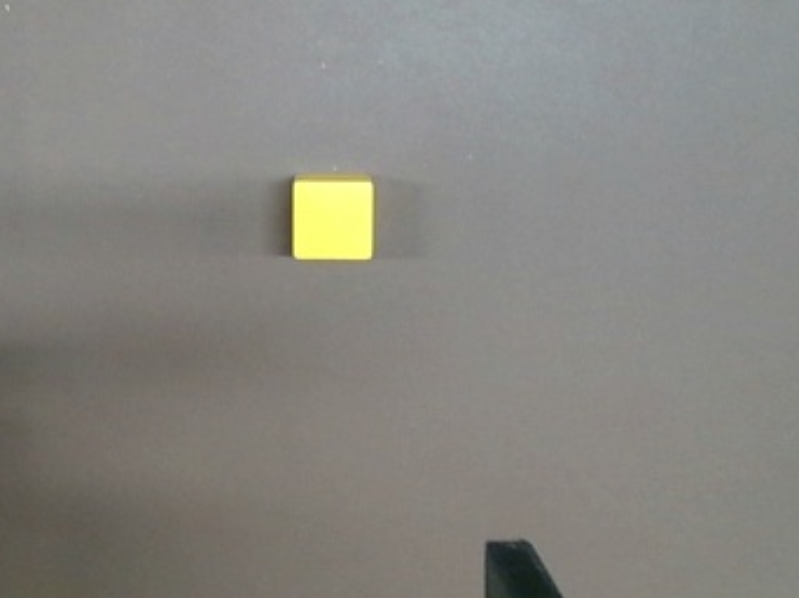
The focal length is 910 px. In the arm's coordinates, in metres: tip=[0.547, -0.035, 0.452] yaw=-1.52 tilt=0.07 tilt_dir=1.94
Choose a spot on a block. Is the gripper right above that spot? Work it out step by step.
Block: pixel (332, 204)
Spot straight below the gripper: (297, 235)
Gap right in the image ≈ 0.023 m
Gap up in the image ≈ 0.019 m
Image right, in the arm's axes = (cos(yaw), sin(yaw)) = (cos(-1.52), sin(-1.52)) = (0.051, -0.999)
Image up, in the arm's axes = (-sin(yaw), cos(yaw)) = (0.999, 0.051)
Move = gap right × image right + gap up × image up = 0.023 × (0.051, -0.999) + 0.019 × (0.999, 0.051) = (0.020, -0.022) m
Target = tip + move = (0.547, -0.035) + (0.020, -0.022) = (0.567, -0.057) m
Distance to move = √(0.020² + (-0.022)²) = 0.030 m
Lined up (within 0.02 m)? 0.030 ≥ 0.02, so no
